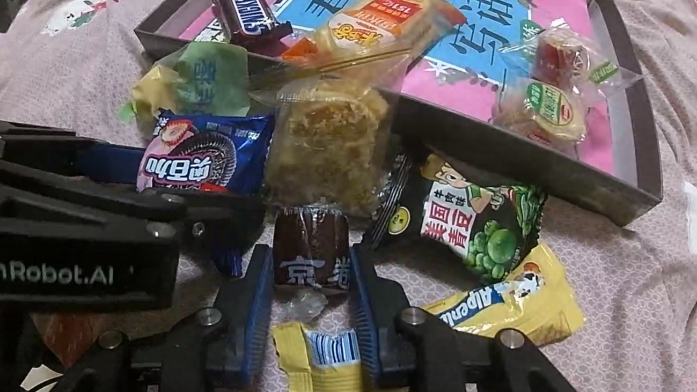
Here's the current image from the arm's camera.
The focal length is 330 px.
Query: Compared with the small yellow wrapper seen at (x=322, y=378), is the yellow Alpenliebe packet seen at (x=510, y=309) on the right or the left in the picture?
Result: right
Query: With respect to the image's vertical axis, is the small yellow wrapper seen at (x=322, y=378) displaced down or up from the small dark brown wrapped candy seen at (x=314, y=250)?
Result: down
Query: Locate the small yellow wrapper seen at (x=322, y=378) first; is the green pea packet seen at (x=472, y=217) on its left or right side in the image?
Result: right
